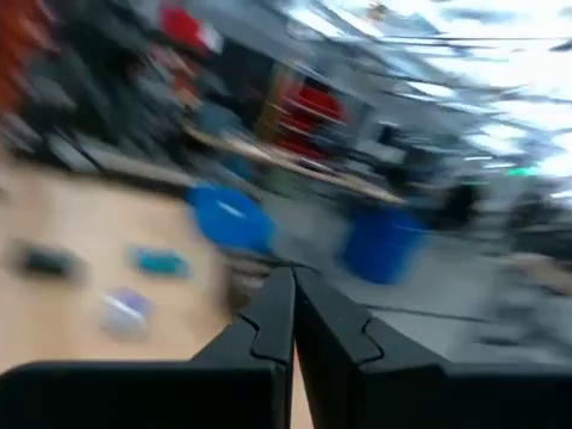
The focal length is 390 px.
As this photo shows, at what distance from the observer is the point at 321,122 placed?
11.691ft

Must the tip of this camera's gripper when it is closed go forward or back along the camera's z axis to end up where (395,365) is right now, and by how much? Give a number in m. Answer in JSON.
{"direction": "back", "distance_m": 0.052}

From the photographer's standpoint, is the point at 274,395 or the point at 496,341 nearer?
the point at 274,395

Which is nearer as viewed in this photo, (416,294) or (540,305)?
(540,305)

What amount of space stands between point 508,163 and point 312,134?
198.7cm

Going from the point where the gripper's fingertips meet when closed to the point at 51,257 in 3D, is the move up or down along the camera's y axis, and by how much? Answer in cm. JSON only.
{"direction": "down", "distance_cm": 2.6}

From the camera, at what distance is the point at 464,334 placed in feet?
10.101

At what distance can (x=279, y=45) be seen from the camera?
141.60 inches

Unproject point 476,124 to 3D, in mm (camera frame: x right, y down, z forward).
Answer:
(1866, -890, 3980)

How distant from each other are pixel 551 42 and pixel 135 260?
174.89 inches

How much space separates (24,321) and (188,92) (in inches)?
89.88

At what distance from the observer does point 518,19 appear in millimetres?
3681

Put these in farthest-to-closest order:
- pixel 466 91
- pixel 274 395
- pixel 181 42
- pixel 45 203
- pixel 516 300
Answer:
1. pixel 466 91
2. pixel 516 300
3. pixel 181 42
4. pixel 45 203
5. pixel 274 395

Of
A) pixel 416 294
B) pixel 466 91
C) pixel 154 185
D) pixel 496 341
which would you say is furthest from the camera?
pixel 466 91

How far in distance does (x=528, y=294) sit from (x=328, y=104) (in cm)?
215.2

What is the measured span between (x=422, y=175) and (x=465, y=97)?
0.850 meters

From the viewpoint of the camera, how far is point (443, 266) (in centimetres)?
439.3

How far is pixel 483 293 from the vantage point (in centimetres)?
418.8

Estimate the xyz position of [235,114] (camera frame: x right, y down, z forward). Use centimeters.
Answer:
(-32.4, -62.5, 241.6)

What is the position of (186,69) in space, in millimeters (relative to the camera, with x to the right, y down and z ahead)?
(-617, -893, 2338)

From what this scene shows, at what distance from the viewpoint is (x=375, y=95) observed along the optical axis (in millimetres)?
3891

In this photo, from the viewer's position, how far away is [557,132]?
12.391ft

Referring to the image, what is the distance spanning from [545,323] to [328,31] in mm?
2874

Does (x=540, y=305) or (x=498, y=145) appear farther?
(x=498, y=145)

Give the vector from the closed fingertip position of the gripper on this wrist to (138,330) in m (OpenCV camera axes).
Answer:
(-0.143, 0.093, 0.251)

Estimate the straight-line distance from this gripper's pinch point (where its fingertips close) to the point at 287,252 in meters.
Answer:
3.140

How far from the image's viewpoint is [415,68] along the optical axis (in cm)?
383.8
